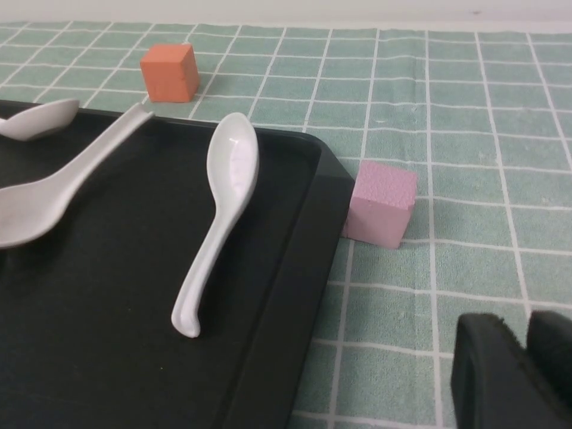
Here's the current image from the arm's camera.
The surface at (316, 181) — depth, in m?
0.321m.
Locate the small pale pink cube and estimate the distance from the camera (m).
(381, 203), 0.288m
